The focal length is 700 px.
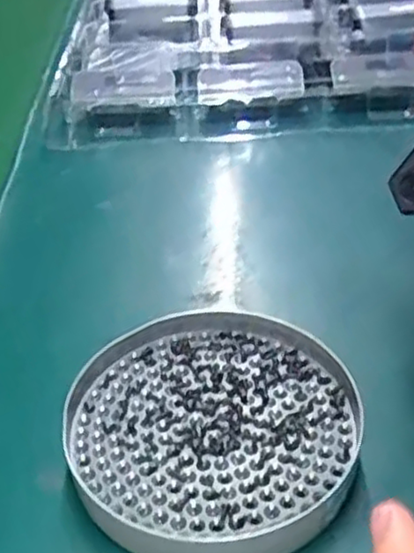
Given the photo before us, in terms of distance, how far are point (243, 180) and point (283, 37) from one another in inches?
4.42

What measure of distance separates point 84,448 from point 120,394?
0.031 metres

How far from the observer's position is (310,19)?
524 mm

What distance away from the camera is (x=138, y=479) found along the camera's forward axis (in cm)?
25.9

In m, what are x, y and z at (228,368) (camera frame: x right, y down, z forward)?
(0.009, 0.040, 0.302)

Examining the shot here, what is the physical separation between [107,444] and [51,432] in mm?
61

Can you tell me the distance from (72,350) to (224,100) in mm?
222

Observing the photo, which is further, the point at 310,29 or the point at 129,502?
the point at 310,29

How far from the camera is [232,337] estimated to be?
0.317 m

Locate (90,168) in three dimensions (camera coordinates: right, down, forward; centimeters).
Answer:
(-8.0, -7.3, 47.9)

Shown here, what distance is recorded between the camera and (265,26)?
0.520 m

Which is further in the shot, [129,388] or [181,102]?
[181,102]

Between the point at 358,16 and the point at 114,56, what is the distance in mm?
183

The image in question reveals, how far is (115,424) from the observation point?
0.280 m

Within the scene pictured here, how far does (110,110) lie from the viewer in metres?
0.507

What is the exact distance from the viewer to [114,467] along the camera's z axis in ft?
0.865

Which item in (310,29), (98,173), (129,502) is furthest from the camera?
(310,29)

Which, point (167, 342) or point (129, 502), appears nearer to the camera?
point (129, 502)

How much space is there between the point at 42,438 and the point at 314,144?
0.921 ft

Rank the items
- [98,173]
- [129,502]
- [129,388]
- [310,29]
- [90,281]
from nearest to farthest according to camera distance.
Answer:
1. [129,502]
2. [129,388]
3. [90,281]
4. [98,173]
5. [310,29]

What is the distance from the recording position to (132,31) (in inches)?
22.07

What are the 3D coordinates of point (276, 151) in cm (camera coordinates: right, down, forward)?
(4.8, -8.6, 49.0)

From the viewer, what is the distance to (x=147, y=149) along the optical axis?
488 mm
